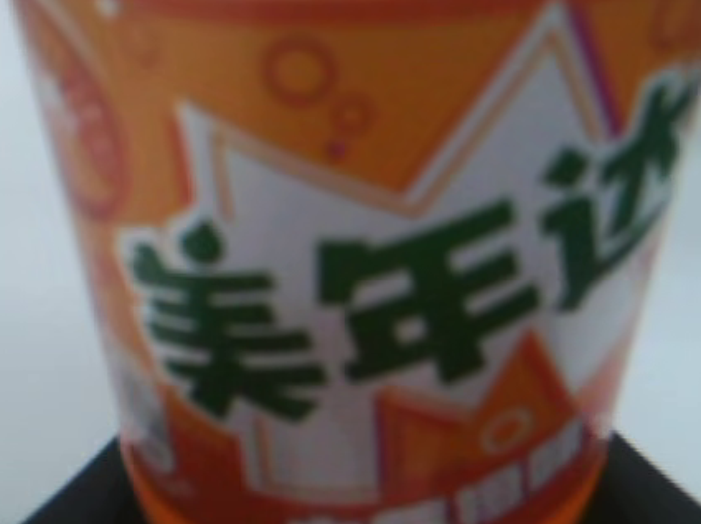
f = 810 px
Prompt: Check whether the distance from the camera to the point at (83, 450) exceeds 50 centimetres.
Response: no

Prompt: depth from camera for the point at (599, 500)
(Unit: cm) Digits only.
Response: 9.7

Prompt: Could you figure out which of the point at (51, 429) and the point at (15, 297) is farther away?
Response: point at (15, 297)

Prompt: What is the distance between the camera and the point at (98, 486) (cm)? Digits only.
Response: 9.4

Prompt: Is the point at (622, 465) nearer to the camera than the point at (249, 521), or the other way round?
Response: point at (249, 521)

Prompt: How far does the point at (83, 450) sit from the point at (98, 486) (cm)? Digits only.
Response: 14.5

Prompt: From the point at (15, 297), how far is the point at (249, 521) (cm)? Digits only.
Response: 23.5

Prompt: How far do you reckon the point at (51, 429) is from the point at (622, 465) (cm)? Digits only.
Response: 18.2

